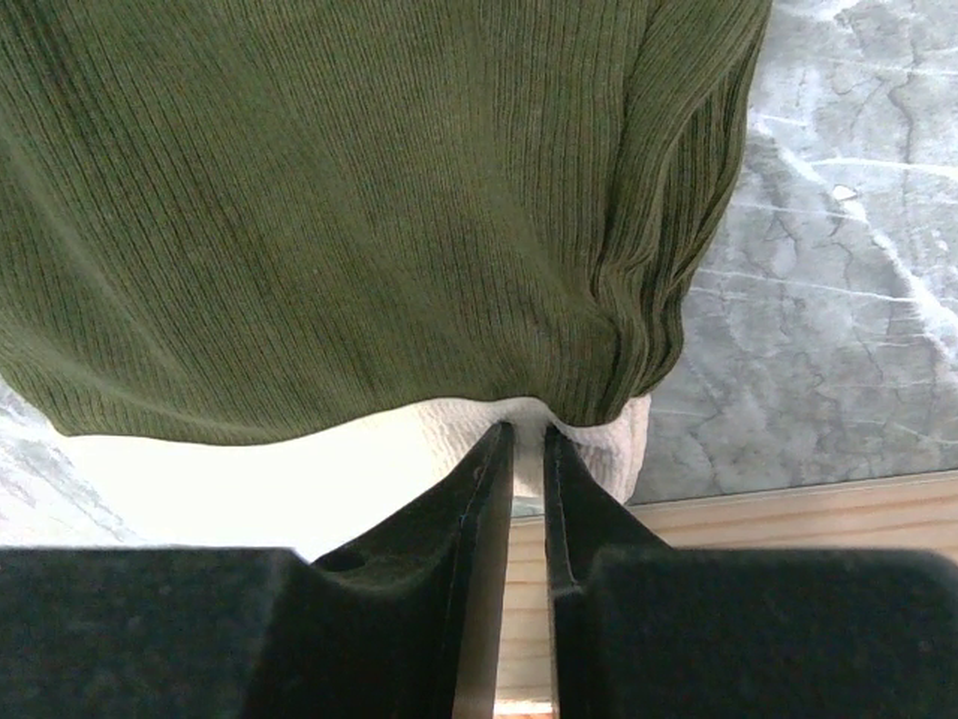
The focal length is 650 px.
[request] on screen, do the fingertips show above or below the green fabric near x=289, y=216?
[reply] The fingertips appear below the green fabric near x=289, y=216 in the frame.
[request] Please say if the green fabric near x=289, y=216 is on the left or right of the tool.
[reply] That's left.
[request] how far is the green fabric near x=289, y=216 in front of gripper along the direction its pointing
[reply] Close to 1.4 cm.
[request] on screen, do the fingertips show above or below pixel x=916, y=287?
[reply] The fingertips appear below pixel x=916, y=287 in the image.
